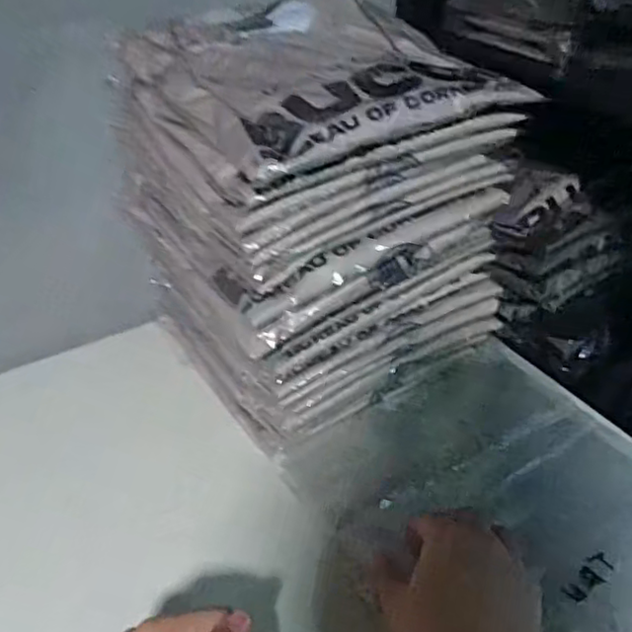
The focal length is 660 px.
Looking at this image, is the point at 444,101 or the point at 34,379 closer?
the point at 444,101

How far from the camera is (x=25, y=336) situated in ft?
2.522

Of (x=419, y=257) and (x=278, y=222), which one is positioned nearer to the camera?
(x=278, y=222)

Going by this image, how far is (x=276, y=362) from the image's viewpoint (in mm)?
508

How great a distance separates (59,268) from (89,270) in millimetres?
37

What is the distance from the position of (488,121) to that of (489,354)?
24.2 cm

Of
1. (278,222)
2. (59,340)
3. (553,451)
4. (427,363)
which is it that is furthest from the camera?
(59,340)

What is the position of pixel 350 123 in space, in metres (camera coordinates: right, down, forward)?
(0.022, -0.123, 0.423)

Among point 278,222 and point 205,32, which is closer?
point 278,222

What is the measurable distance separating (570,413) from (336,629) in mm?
285

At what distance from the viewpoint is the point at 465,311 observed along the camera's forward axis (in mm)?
602

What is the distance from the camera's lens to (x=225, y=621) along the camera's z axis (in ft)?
1.260

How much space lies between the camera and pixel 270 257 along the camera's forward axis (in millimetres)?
454

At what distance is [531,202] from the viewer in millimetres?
721

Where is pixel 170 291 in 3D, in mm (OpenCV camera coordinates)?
(-148, -25, 668)

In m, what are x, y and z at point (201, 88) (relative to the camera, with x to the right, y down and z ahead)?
(-0.084, -0.168, 0.488)

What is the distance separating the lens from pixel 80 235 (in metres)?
0.745

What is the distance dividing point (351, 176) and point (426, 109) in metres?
0.068

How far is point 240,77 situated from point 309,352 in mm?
215

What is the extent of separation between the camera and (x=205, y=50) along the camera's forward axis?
0.527 meters

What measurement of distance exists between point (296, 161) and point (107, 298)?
0.480 metres

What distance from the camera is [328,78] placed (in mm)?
464

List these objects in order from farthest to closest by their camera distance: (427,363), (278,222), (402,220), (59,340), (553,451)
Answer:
(59,340) → (427,363) → (553,451) → (402,220) → (278,222)
